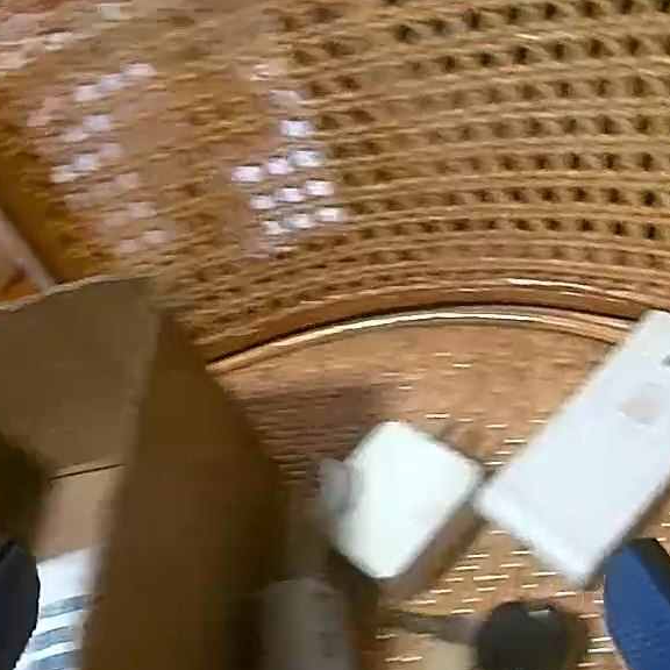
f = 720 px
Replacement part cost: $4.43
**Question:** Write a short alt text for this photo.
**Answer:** Cardboard box and white objects on woven wicker

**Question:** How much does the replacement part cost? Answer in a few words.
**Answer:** $4.43

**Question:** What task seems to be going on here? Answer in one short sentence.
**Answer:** Small items seem to be getting moved into or out of a cardboard box on a woven surface.

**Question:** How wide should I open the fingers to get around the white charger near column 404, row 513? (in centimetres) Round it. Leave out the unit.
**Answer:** 5

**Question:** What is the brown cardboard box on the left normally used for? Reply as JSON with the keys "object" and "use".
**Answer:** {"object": "cardboard box", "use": "storing, packing or shipping things"}

